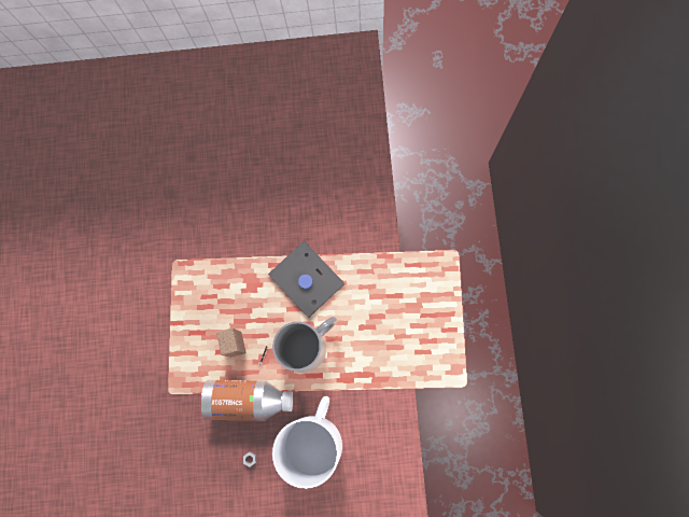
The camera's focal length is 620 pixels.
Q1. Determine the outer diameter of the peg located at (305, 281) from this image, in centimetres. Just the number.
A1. 2.3

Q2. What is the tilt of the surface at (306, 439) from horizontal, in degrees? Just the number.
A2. 0

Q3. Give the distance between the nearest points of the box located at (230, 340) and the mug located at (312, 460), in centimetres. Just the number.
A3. 13.7

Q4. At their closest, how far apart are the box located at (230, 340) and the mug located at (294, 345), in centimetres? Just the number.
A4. 5.8

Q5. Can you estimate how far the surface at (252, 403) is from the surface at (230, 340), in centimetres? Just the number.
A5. 10.1

